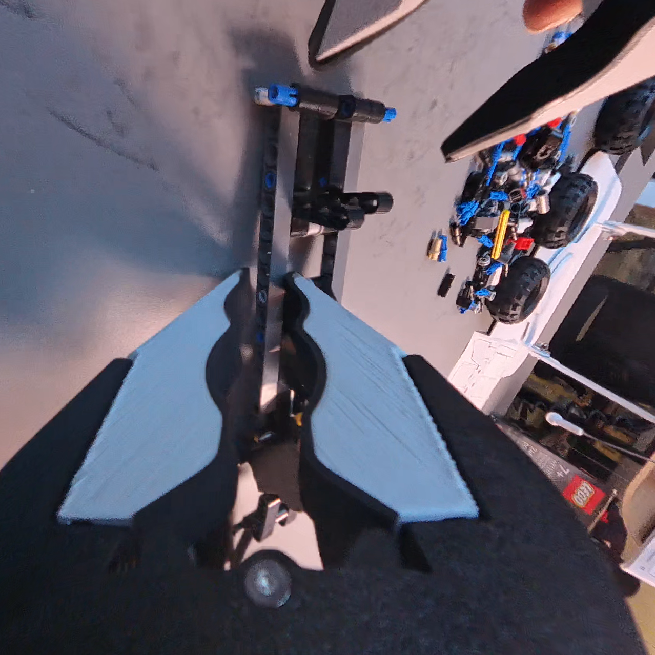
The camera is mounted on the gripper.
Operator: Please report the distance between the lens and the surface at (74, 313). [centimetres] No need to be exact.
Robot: 11 cm
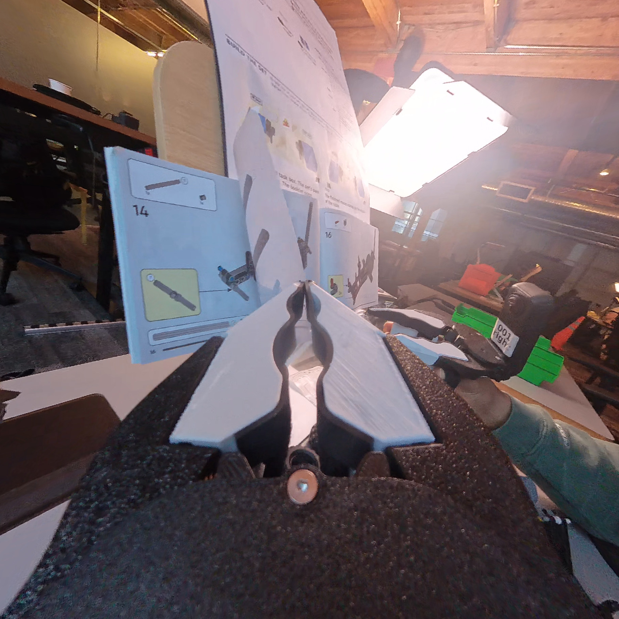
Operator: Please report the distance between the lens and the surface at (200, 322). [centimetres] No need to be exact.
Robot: 20 cm
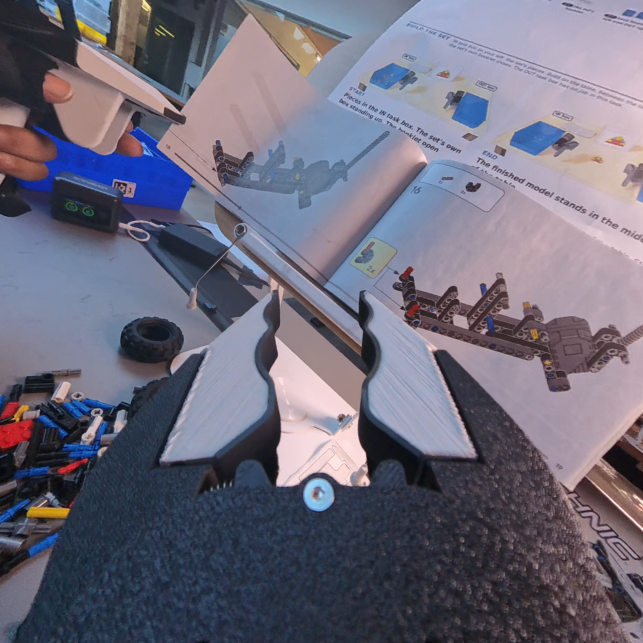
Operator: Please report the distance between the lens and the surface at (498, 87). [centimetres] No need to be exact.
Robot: 21 cm
